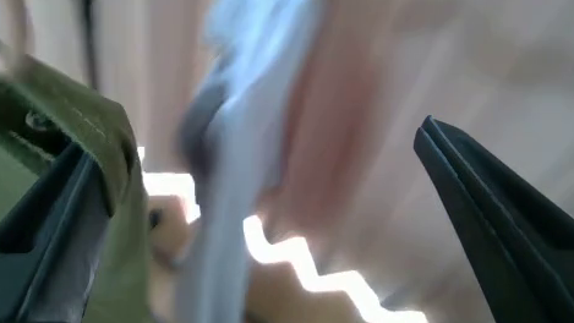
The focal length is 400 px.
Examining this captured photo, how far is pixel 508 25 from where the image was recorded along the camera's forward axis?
598 millimetres

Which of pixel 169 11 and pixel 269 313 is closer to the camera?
pixel 169 11

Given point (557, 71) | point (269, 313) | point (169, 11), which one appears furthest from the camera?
point (269, 313)

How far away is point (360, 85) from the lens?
75.2 centimetres

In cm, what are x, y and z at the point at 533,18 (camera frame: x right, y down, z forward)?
(34.2, -20.0, 58.2)

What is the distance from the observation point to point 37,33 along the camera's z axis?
3.348ft

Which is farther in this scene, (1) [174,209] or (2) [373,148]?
(1) [174,209]

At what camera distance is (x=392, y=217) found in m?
0.945

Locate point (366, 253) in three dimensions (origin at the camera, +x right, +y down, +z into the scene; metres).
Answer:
(0.204, 0.240, 1.065)

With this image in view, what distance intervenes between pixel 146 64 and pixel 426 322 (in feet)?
3.355

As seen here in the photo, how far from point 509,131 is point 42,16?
3.608 ft

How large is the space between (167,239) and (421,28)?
92.2 centimetres

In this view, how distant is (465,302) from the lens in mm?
1021

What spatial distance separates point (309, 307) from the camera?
3.685 ft

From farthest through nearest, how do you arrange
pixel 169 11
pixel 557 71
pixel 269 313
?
1. pixel 269 313
2. pixel 169 11
3. pixel 557 71

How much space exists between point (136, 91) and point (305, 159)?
1.625 ft

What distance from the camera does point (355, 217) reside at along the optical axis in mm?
996

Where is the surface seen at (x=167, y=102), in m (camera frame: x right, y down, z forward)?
(-0.314, -0.154, 1.011)

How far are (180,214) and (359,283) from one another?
0.580 metres

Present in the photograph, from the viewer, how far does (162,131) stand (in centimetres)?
111.0

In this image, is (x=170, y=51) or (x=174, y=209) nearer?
(x=170, y=51)

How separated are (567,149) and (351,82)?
36.1 centimetres

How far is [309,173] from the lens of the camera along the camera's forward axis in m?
0.963
